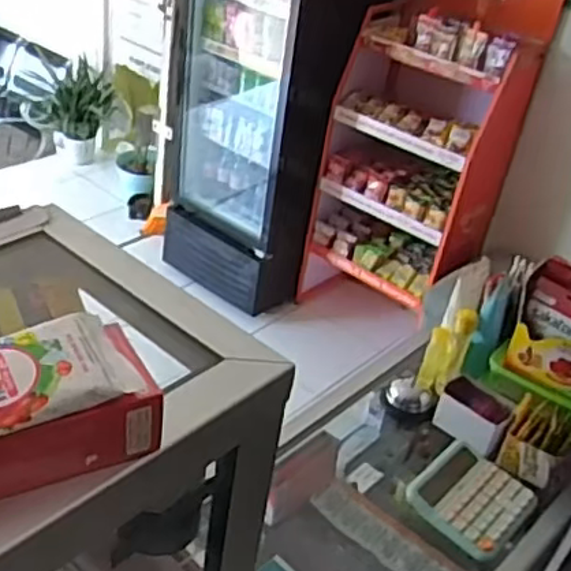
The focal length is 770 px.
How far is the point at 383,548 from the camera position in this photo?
1.186 metres

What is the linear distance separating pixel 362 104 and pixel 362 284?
0.667 metres

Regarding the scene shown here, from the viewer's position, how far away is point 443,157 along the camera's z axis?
8.713 feet

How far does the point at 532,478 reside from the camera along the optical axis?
1119mm

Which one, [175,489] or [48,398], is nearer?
[48,398]

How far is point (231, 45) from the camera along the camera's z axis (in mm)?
2827

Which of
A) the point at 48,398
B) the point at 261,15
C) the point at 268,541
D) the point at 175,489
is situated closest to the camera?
the point at 48,398

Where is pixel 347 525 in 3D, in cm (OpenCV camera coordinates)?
(9.2, 36.3, 118.1)

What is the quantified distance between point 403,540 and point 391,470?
17.0 centimetres

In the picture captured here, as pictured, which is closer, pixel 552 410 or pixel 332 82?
pixel 552 410

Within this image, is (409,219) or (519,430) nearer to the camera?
(519,430)

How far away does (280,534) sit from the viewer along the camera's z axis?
3.775 feet

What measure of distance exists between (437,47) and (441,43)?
2.0 centimetres

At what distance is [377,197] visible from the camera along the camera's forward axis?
280.6 centimetres

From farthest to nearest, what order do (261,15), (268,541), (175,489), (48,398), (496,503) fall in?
(261,15), (268,541), (496,503), (175,489), (48,398)

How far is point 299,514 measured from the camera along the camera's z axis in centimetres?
118.6

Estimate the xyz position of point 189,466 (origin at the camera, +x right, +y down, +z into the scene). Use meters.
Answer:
(-0.056, 0.103, 0.438)

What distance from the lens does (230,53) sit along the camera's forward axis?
2848 mm

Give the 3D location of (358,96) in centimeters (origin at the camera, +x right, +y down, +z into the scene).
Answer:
(25.6, -67.9, 280.9)

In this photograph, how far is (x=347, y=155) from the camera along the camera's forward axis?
2.813 meters

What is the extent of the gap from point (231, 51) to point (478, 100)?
906mm

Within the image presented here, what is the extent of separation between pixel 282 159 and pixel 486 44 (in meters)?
0.776

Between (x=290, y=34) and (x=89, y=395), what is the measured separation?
243.8cm
